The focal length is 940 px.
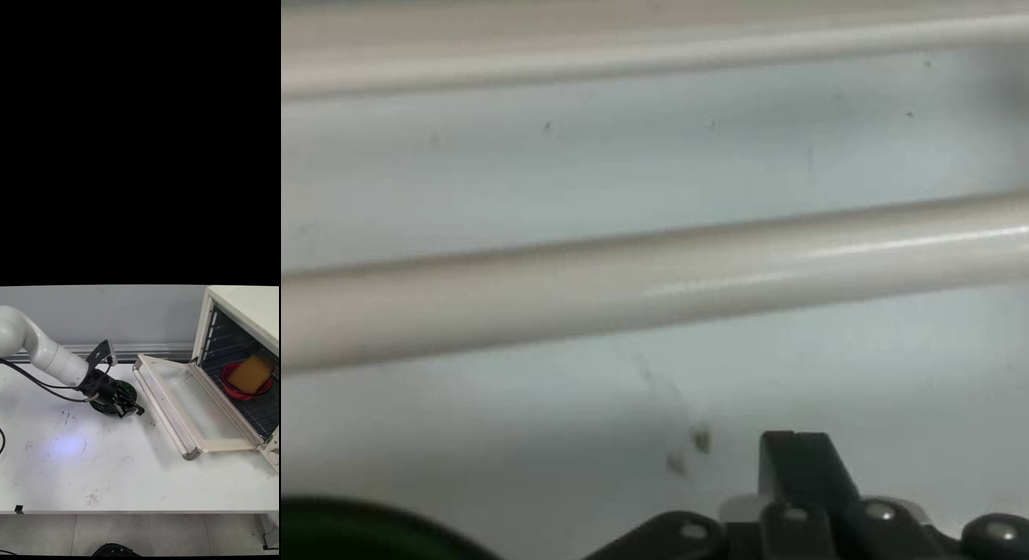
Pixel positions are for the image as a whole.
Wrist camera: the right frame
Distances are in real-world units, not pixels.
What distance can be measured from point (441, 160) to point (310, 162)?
45 mm

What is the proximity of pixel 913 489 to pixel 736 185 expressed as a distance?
4.97 inches

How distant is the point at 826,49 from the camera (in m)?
0.173

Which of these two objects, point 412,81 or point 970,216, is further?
point 970,216

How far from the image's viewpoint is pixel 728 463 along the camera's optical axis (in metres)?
0.289

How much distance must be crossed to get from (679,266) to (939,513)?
0.146m

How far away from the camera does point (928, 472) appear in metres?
0.294

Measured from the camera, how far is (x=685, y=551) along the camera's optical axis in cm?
12.7

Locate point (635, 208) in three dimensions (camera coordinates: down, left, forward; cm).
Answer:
(-2.6, 0.7, 34.0)

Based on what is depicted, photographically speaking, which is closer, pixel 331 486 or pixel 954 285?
pixel 954 285

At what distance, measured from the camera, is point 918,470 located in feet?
0.965

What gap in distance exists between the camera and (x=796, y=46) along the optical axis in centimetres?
17.1

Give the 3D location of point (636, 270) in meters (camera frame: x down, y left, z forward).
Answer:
(-0.002, 0.004, 0.190)

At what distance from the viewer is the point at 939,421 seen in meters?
0.304

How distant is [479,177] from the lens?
339 mm

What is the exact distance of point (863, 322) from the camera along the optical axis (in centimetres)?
32.2

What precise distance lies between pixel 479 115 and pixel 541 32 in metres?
0.191

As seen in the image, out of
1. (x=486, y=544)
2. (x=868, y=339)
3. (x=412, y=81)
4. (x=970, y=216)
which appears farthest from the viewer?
(x=868, y=339)

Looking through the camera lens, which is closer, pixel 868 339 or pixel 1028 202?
pixel 1028 202

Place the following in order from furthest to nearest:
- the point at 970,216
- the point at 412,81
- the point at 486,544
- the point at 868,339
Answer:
the point at 868,339 > the point at 486,544 > the point at 970,216 > the point at 412,81

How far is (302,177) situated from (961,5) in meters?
0.235

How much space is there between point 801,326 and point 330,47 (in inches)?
7.71

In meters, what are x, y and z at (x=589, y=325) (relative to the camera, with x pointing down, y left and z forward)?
(0.009, 0.013, 0.190)
